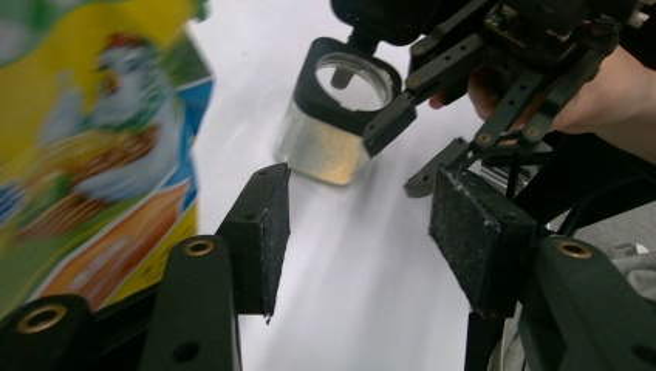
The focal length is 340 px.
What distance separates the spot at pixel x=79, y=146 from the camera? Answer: around 0.08 m
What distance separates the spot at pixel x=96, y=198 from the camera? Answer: around 0.09 m
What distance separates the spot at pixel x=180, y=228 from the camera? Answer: around 0.13 m
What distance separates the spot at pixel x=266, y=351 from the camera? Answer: around 0.20 m
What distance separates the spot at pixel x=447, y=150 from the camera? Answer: around 0.18 m
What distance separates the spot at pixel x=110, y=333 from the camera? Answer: around 0.06 m
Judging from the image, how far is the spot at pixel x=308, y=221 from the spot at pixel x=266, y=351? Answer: around 0.10 m
